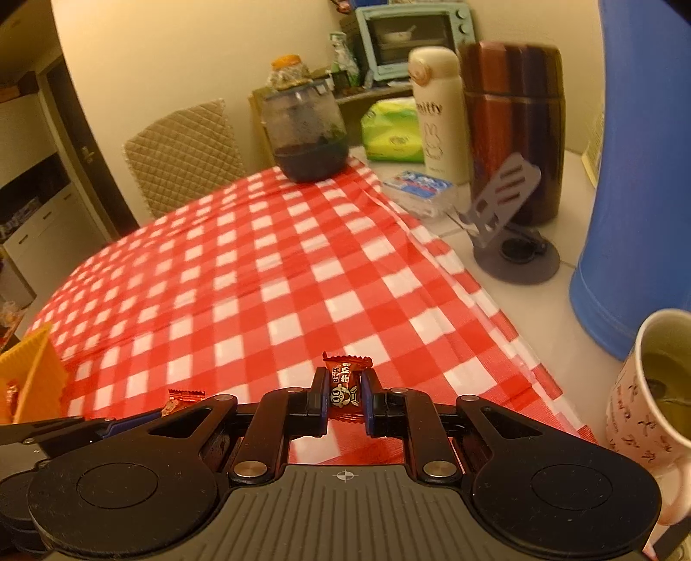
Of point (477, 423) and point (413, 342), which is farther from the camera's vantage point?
point (413, 342)

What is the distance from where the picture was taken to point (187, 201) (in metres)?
1.110

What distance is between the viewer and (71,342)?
1.158 ft

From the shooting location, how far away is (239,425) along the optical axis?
87 millimetres

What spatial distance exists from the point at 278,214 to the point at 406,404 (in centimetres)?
40.3

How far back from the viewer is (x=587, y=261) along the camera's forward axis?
199 mm

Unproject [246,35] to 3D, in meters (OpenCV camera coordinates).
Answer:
(-0.399, -1.070, 0.944)

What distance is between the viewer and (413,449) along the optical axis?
64mm

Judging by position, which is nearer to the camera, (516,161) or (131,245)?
(516,161)

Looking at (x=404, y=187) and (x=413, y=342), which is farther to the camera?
(x=404, y=187)

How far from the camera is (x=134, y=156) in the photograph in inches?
36.98

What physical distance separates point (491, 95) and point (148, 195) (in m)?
1.220

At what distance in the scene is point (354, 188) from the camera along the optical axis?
44.1 centimetres

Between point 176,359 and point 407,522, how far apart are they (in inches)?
11.64

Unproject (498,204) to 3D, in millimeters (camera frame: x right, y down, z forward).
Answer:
(131, -79, 245)

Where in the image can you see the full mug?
[652,389]

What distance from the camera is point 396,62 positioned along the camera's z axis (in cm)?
92.0

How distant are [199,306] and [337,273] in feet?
0.516
